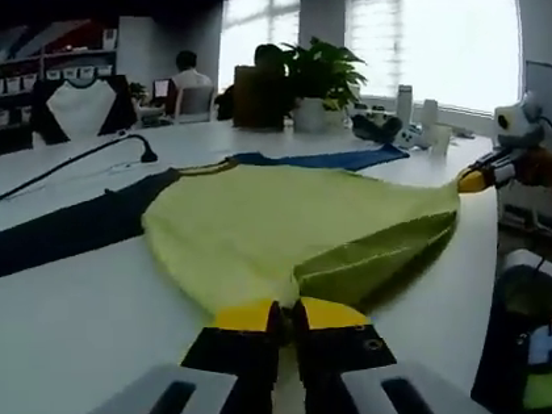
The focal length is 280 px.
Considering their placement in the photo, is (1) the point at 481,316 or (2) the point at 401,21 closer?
(1) the point at 481,316

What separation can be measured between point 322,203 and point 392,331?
211 mm

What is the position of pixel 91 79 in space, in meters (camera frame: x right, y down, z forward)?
(-0.803, -0.512, 0.894)

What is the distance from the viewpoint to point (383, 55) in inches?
86.11

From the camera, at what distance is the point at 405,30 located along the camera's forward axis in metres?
1.94

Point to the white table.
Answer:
[32, 364]

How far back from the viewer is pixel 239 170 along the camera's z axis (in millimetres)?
471

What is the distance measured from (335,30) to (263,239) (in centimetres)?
289.1

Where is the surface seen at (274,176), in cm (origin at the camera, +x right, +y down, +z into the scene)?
(-0.3, -4.9, 44.4)

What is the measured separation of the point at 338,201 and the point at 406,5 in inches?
102.20

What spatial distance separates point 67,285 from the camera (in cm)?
17.1

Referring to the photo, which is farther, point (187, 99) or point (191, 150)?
point (187, 99)

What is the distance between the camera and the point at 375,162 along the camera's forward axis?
22.54 inches

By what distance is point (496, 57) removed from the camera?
1.45 metres

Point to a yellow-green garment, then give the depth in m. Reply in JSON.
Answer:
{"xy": [281, 231], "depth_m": 0.276}

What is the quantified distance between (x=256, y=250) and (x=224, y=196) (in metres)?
0.14

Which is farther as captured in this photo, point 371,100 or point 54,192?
point 371,100

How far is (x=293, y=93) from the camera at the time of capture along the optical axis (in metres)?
0.96

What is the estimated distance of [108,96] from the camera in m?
0.94
